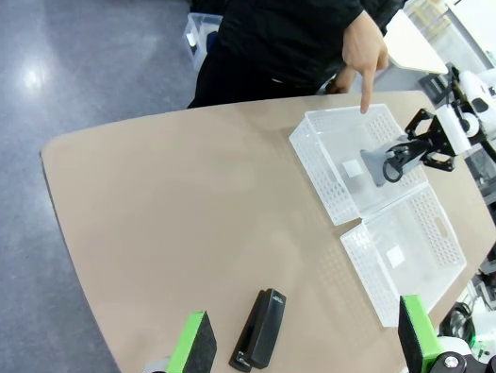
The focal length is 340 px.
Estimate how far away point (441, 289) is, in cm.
63.3
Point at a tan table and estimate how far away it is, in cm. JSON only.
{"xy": [157, 210], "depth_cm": 46.3}
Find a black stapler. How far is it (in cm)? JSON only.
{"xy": [259, 327], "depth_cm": 42.8}
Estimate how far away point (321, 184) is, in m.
0.619
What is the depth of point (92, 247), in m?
0.396
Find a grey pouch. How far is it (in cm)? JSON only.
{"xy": [375, 164], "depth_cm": 55.6}
